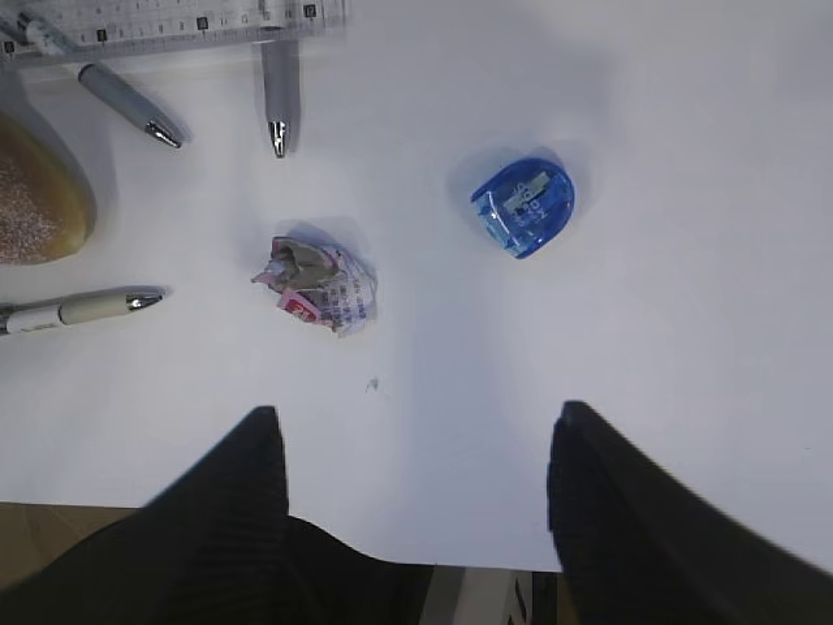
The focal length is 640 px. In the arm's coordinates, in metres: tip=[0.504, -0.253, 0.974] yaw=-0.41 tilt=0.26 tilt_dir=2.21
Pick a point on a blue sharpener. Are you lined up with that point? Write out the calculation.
Blue sharpener: at (525, 205)
Going straight down, the gripper lands at: (490, 237)
Gap right in the picture ≈ 0.013 m
Gap up in the picture ≈ 0.015 m
Picture right, in the arm's axes = (cos(yaw), sin(yaw)) = (cos(-0.41), sin(-0.41)) = (0.917, -0.399)
Picture up, in the arm's axes = (-sin(yaw), cos(yaw)) = (0.399, 0.917)
Move = gap right × picture right + gap up × picture up = 0.013 × (0.917, -0.399) + 0.015 × (0.399, 0.917) = (0.018, 0.009) m
Target = tip + move = (0.504, -0.253) + (0.018, 0.009) = (0.522, -0.244) m
Distance to move = √(0.018² + 0.009²) = 0.02012 m
Lined up (within 0.02 m)? 0.02012 ≥ 0.02, so no
